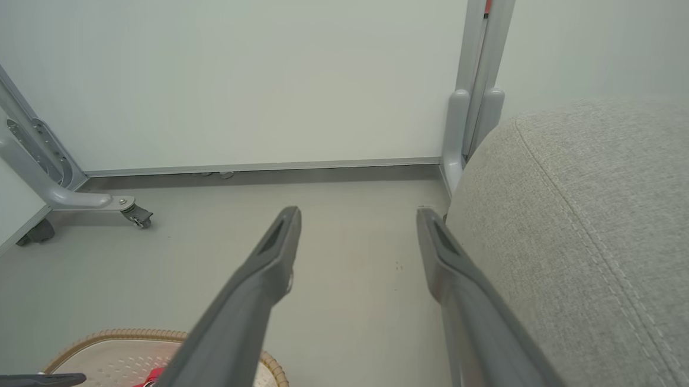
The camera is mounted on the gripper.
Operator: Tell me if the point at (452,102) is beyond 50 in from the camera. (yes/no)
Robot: No.
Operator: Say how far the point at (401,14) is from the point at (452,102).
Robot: They're about 19.3 cm apart.
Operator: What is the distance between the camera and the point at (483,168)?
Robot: Approximately 29.9 cm.
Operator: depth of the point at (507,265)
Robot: It's about 22.0 cm away.
